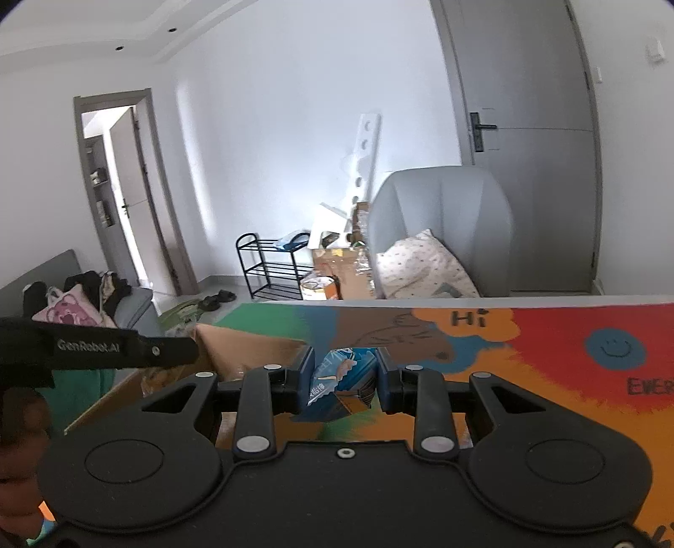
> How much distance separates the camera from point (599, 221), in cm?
Approx. 143.0 cm
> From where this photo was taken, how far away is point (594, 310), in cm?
Approx. 36.8 cm
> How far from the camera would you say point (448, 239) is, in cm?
Approx. 100.4 cm
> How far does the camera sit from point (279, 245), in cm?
Approx. 199.5 cm
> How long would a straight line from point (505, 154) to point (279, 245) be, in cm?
Approx. 150.5 cm
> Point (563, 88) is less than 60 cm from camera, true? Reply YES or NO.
NO
